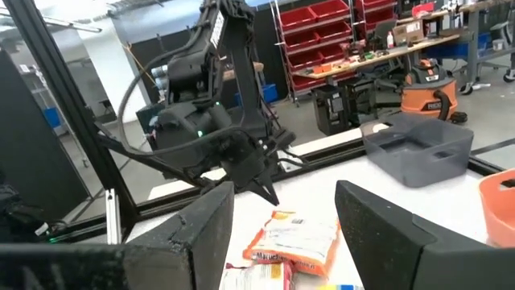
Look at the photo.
how far left right up down to get on the orange bin located at (497, 196)
(Unit: centimeters) Round it. Digits only. Positive means right and up.
Answer: (31, -13)
How far must you still advance to be level with the orange bin located at (497, 196)? (Unit: centimeters) Round it. Digits only.
Answer: 20
